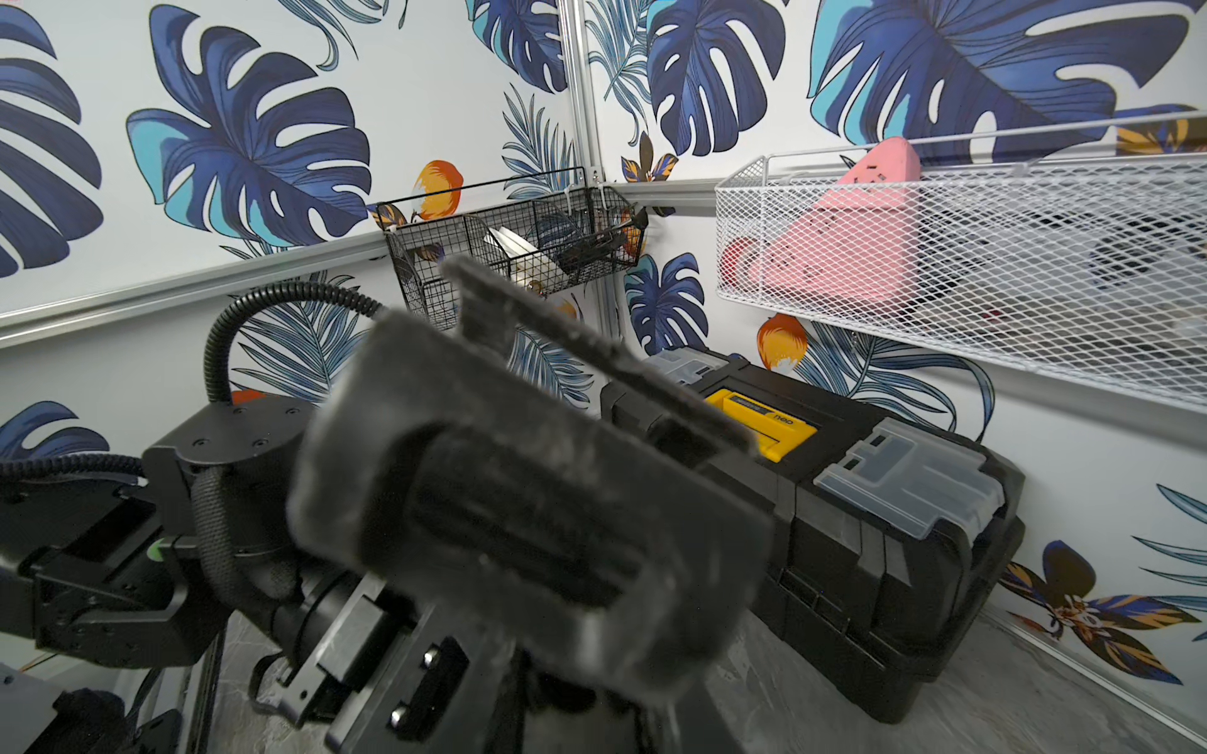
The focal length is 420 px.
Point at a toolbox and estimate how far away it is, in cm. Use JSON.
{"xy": [890, 501], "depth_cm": 33.8}
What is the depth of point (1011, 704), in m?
0.370
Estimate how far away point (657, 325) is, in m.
0.798
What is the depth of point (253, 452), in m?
0.192
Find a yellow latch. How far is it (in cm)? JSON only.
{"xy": [781, 430], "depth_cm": 44.3}
